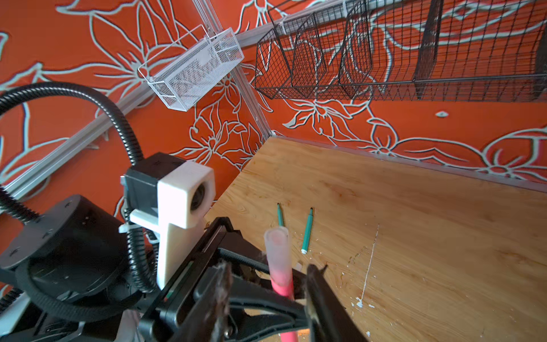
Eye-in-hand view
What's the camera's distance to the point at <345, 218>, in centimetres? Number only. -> 50.7
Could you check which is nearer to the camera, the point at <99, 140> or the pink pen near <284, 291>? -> pink pen near <284, 291>
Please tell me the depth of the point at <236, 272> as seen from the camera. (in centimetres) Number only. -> 16.5
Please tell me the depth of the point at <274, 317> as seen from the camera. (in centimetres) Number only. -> 13.7
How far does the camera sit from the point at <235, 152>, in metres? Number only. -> 0.843
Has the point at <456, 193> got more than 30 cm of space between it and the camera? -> yes
